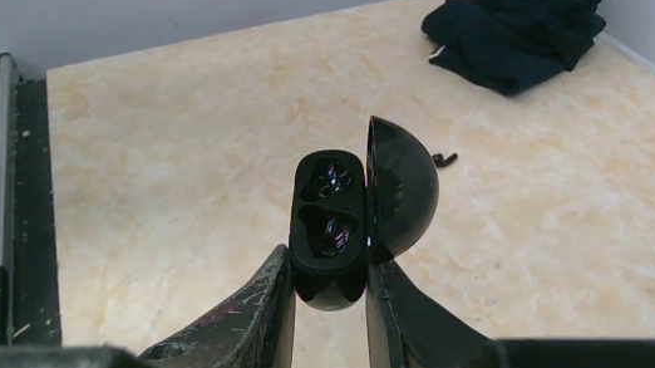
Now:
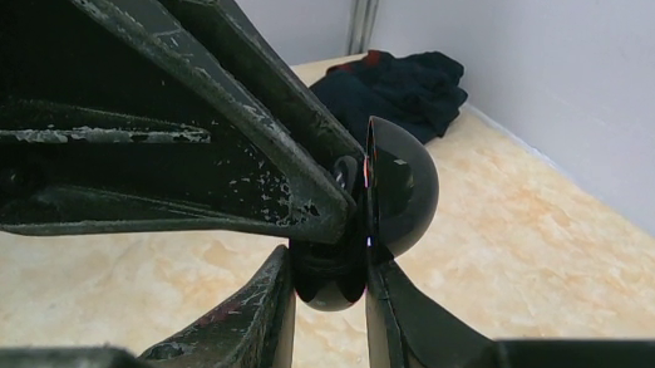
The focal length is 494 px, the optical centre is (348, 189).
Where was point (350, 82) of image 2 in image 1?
[470, 10]
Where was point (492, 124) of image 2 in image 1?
[633, 57]
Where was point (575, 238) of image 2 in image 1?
out of view
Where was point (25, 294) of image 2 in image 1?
[154, 207]
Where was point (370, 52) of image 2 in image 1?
out of view
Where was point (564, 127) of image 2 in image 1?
out of view
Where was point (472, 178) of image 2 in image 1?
[603, 117]
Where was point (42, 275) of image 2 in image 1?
[168, 191]
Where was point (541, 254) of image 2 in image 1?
out of view
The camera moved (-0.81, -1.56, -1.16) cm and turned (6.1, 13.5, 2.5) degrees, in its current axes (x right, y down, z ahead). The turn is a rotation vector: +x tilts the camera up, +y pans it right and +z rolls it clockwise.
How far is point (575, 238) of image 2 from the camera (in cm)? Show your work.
Match in image 1: out of view, so can't triangulate
Depth by eye: about 56.6 cm
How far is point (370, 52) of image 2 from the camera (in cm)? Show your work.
Match in image 1: out of view, so can't triangulate
Depth by eye: about 75.1 cm
